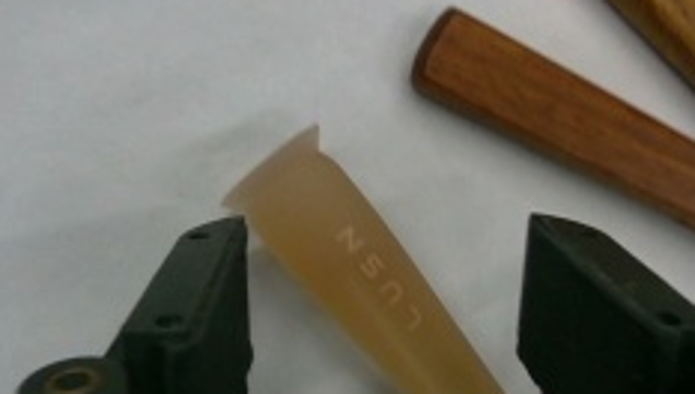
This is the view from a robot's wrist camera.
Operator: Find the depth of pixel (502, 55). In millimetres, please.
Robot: 120
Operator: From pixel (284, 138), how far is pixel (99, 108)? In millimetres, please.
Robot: 33
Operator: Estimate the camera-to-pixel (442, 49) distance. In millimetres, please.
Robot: 119
